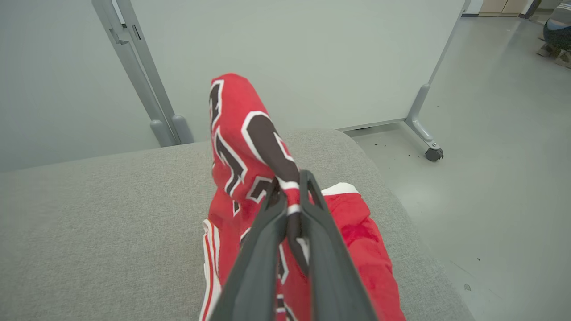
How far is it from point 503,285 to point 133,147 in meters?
1.171

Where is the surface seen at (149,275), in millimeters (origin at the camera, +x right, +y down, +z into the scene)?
(-155, 133, 245)

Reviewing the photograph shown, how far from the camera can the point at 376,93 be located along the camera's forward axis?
82.6cm

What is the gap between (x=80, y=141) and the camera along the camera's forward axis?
623 millimetres

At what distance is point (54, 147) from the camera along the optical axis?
0.607 metres

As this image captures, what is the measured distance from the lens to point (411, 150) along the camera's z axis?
98.8 centimetres

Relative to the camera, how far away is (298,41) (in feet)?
1.952

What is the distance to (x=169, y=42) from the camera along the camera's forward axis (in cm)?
51.3

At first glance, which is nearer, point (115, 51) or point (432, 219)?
point (115, 51)

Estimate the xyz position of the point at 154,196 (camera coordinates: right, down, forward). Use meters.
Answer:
(-0.192, 0.056, 0.319)

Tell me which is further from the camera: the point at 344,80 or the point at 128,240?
the point at 344,80

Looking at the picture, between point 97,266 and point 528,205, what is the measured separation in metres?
1.244

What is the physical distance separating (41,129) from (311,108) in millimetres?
794

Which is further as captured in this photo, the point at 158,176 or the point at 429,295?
the point at 158,176

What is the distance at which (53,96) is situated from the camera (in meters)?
0.518

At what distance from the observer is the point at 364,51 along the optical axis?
67.7cm
